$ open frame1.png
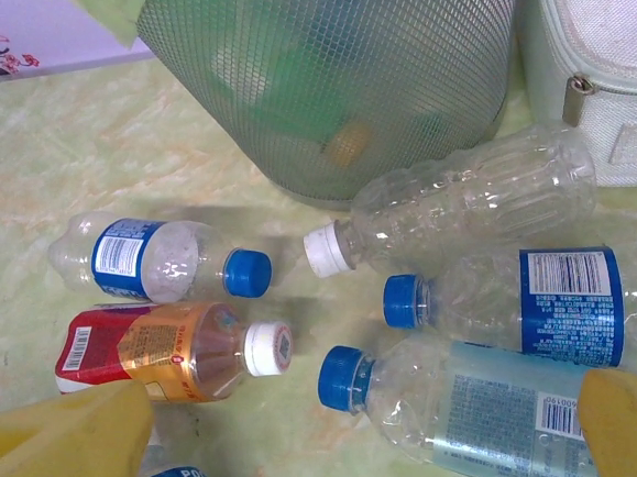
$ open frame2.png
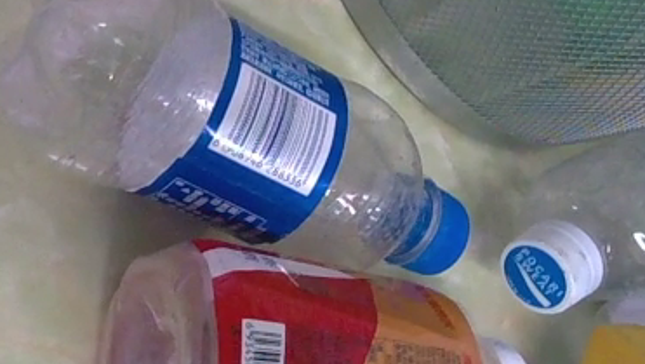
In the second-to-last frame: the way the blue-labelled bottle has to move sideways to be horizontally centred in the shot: left.
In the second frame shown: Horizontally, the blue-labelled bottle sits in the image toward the left.
